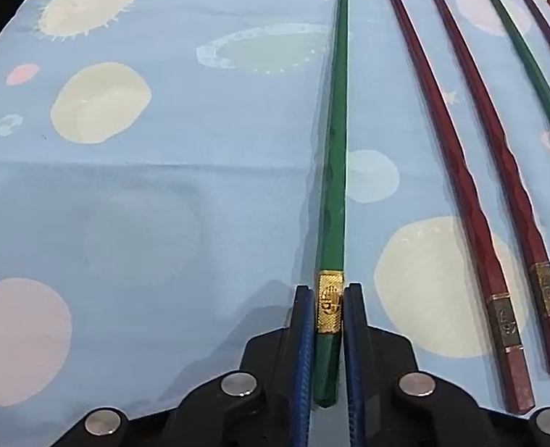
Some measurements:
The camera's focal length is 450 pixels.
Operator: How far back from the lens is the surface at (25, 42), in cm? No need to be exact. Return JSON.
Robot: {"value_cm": 21}
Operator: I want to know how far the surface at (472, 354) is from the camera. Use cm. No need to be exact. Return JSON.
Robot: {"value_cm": 13}
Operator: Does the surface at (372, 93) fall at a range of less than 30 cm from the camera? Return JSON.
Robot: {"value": true}
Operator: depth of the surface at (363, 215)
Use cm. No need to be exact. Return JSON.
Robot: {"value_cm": 15}
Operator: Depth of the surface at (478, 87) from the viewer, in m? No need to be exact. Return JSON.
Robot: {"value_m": 0.18}
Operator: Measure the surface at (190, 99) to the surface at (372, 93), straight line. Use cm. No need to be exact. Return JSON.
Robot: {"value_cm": 8}
